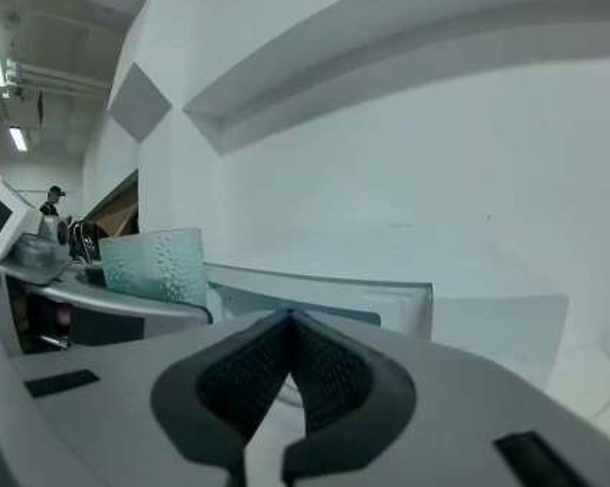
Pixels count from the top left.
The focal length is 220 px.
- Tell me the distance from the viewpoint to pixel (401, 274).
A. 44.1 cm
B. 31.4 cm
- A
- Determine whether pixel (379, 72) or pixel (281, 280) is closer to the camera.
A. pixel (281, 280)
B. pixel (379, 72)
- A
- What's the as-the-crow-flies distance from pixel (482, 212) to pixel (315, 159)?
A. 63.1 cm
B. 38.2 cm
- B
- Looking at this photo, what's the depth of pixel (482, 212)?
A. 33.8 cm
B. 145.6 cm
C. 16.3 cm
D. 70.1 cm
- A
